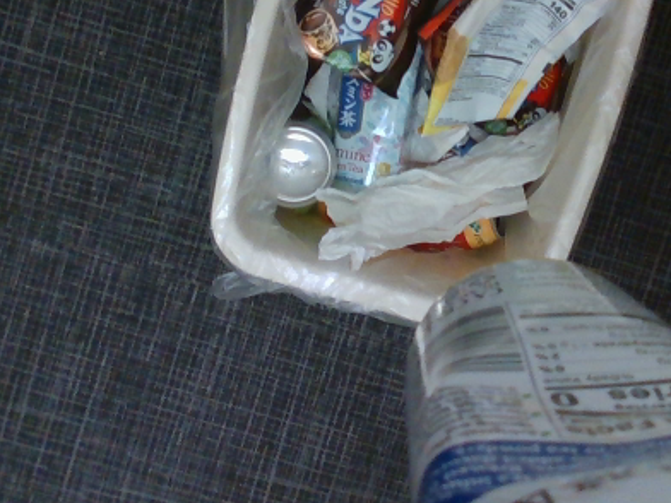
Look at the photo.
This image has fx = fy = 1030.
Q: Would the can at (x=302, y=161) make it through a 3cm-wide passage? True or false?
A: False.
Q: Quick one: depth of the can at (x=302, y=161)?
A: 66.7cm, roughly.
